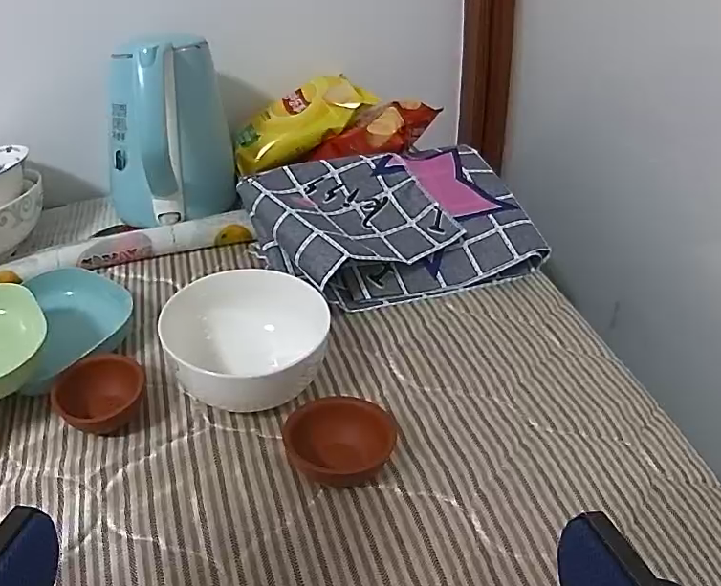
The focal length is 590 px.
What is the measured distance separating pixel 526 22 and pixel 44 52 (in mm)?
605

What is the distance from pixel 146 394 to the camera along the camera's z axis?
0.420 meters

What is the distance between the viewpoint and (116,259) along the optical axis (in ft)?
1.837

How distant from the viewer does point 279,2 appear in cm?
67.2

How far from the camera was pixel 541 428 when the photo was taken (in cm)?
41.2

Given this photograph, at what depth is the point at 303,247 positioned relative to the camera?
500mm

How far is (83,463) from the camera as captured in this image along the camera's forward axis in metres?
0.358

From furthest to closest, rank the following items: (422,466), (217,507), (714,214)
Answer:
(714,214) → (422,466) → (217,507)

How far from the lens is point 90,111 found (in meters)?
0.657

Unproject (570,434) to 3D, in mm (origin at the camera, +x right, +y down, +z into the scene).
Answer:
(156, 101, 406)

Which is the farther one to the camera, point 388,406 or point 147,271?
point 147,271

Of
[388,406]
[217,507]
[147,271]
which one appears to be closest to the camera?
[217,507]

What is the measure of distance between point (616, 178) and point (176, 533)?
56.0 cm

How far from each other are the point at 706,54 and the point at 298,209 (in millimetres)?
411

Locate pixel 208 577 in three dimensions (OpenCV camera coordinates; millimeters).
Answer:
(-85, 162, 300)

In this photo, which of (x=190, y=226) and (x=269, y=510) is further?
(x=190, y=226)

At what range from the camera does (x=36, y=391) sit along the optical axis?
39.3 centimetres

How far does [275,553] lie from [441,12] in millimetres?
709

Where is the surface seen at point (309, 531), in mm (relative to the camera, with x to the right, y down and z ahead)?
(-29, 142, 331)

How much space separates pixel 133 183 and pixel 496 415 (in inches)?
17.00

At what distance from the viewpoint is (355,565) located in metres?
0.313

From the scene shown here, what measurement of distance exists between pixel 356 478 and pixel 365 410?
0.180 feet

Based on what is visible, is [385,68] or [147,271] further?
[385,68]
